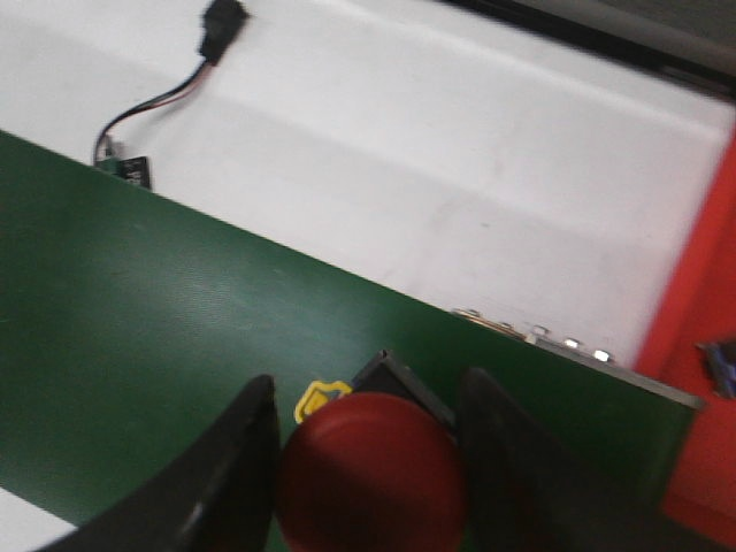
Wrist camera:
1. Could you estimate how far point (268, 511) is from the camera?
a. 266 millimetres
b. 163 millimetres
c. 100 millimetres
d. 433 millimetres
c
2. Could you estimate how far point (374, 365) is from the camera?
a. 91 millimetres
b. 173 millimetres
b
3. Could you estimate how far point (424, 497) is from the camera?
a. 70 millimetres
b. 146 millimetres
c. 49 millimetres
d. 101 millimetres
d
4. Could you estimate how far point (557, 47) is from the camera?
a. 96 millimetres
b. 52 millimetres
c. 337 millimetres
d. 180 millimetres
c
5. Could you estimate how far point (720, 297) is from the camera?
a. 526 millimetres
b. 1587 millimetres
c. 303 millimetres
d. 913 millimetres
c
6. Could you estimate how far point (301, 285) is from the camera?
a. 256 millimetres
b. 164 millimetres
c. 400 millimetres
a
